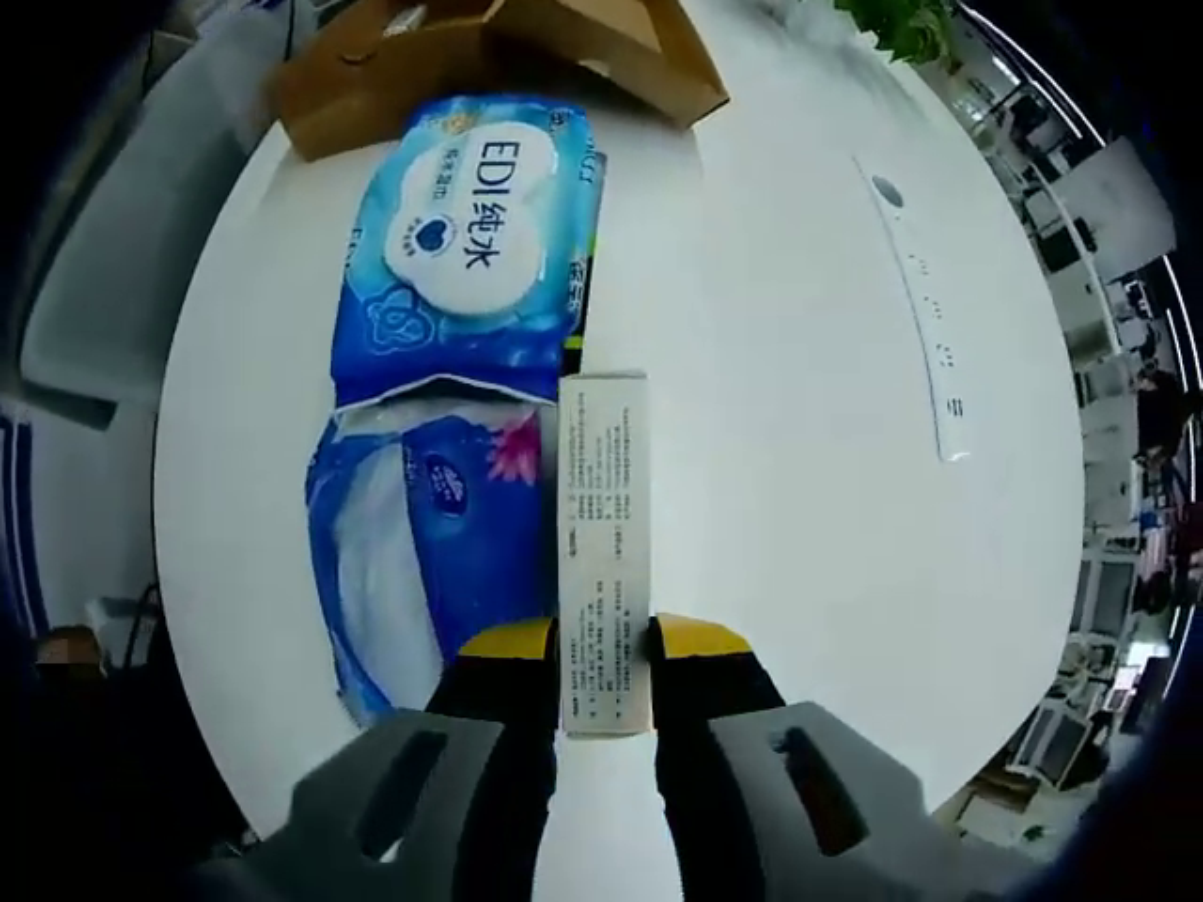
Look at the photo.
Prompt: Determine whether the slim white carton at pixel x=606, y=545 is narrower than 0.05 m. Answer yes or no.
Response: Yes

Prompt: Which is farther from the spot the photo was taken from, the white strip at pixel x=921, y=311 or the slim white carton at pixel x=606, y=545?
Response: white strip

